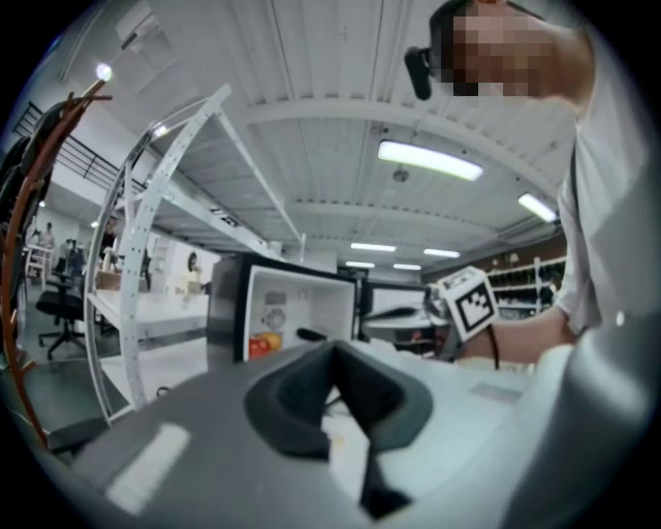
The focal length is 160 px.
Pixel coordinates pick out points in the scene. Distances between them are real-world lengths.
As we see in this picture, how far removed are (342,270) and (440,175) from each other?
13.067ft

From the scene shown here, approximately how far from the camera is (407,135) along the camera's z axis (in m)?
1.326

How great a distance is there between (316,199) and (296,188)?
0.470 meters

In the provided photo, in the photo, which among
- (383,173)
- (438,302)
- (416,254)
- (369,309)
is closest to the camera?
(438,302)

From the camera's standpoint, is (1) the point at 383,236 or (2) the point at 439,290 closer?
(2) the point at 439,290

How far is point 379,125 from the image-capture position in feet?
4.165

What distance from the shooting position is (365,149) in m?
1.615

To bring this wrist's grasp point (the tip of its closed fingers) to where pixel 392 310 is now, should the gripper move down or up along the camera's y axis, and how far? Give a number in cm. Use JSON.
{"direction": "down", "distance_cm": 3.0}

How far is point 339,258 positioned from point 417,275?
3109 millimetres

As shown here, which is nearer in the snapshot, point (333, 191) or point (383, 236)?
point (333, 191)

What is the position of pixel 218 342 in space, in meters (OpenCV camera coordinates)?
(-0.278, 0.192, 0.306)

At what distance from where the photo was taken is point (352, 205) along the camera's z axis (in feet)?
9.496

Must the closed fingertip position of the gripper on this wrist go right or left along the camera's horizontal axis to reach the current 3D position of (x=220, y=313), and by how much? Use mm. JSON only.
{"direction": "left", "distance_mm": 274}

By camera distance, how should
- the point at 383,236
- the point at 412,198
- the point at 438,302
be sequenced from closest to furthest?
1. the point at 438,302
2. the point at 412,198
3. the point at 383,236

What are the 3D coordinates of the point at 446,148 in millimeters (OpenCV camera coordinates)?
(1342, -1366, 1328)

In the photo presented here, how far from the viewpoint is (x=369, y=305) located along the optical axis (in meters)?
0.523

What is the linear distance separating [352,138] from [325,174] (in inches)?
28.69

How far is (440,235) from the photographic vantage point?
3.627 metres

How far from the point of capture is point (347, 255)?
5.132m

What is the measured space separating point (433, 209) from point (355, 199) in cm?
155.6

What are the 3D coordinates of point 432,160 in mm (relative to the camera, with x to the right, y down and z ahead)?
(991, -1031, 1222)

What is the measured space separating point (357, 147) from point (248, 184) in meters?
1.419

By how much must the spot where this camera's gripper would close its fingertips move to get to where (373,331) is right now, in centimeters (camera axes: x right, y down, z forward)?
(4.8, 3.9, 9.2)

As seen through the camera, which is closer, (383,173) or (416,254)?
(383,173)

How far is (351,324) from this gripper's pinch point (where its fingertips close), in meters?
0.458

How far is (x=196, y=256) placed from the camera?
3.033 meters

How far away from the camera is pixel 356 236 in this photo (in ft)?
14.347
